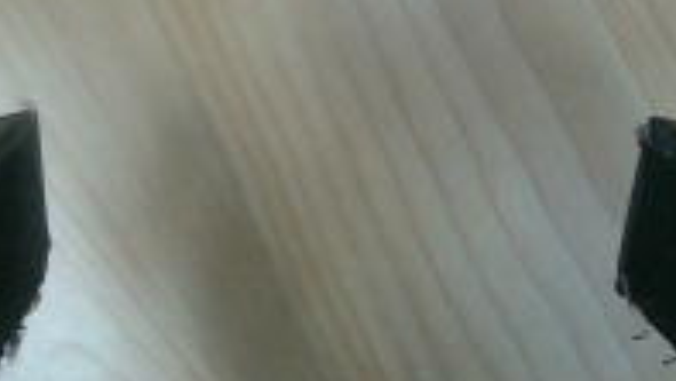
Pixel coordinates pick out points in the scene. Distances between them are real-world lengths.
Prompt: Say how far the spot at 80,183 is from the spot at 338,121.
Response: 5.3 centimeters

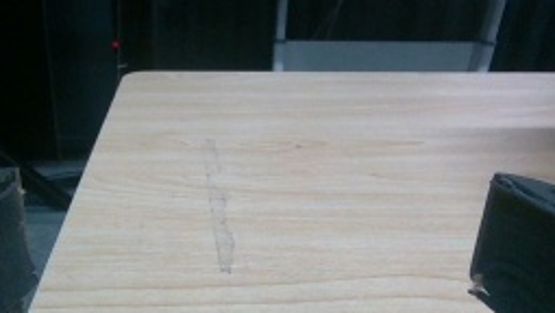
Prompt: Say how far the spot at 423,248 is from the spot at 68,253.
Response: 16.1 centimeters

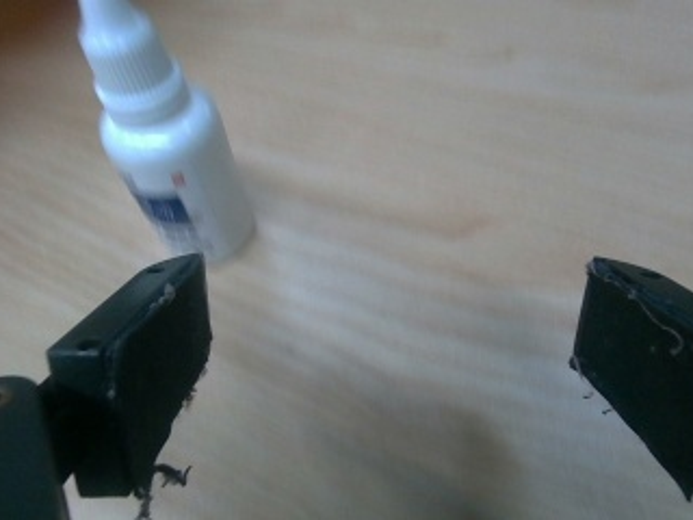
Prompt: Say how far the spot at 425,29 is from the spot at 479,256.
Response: 13.3 centimeters

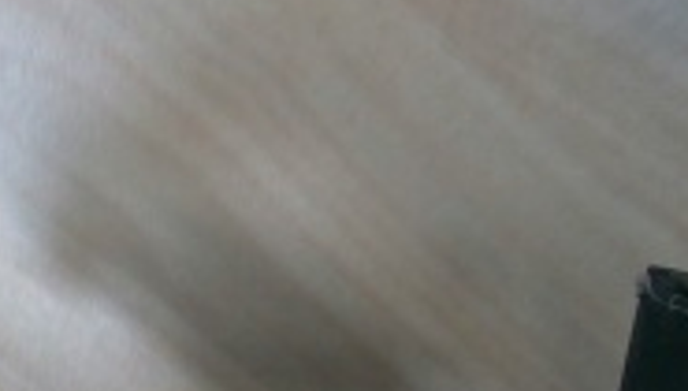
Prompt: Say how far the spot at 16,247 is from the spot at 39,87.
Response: 2.5 centimeters

